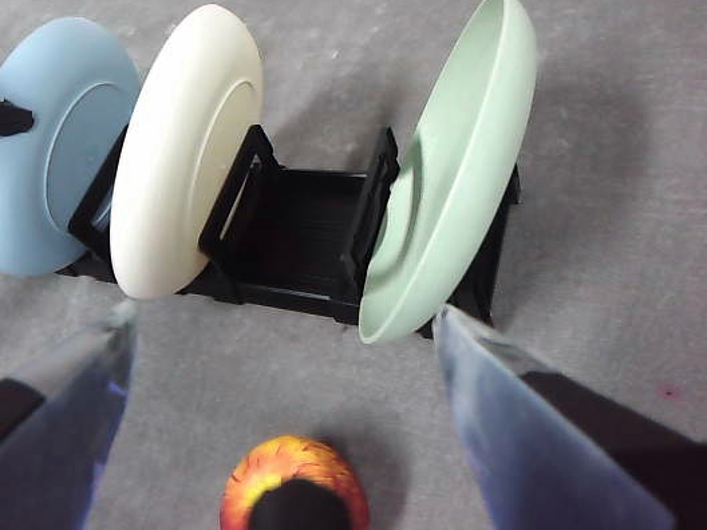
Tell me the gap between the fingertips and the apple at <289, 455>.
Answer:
About 19.8 cm
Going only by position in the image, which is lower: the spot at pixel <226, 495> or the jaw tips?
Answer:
The spot at pixel <226, 495>
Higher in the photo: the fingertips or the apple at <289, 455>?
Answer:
The fingertips
